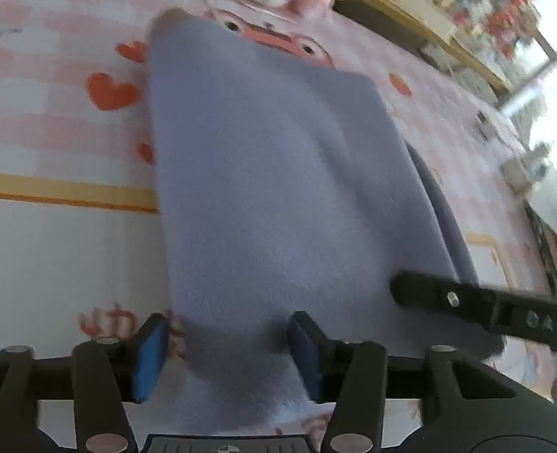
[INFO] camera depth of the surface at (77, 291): 17.3 centimeters
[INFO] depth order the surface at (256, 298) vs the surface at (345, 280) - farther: the surface at (345, 280)
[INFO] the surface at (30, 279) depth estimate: 16.3 centimeters
